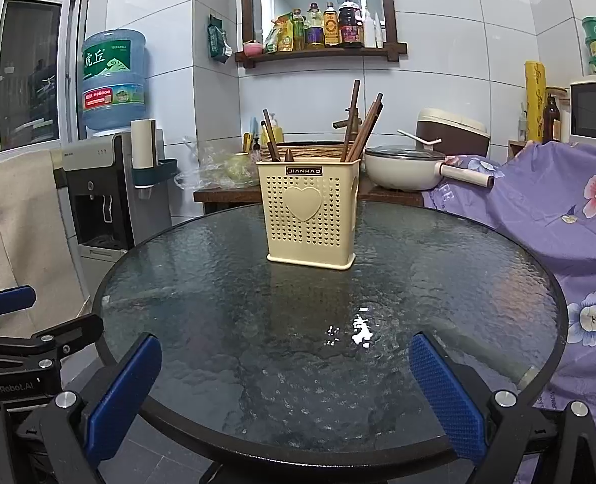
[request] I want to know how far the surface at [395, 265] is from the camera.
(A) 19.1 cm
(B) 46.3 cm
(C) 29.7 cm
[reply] (B)
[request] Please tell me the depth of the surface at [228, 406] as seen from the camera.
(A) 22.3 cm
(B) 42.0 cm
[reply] (A)
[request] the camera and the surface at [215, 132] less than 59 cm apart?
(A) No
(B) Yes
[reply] (A)
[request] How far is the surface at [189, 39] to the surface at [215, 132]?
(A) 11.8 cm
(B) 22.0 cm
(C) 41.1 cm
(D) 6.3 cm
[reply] (C)
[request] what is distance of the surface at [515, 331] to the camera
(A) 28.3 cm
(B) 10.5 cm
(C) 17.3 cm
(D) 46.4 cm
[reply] (A)
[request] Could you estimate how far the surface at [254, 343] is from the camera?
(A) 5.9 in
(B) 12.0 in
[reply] (B)
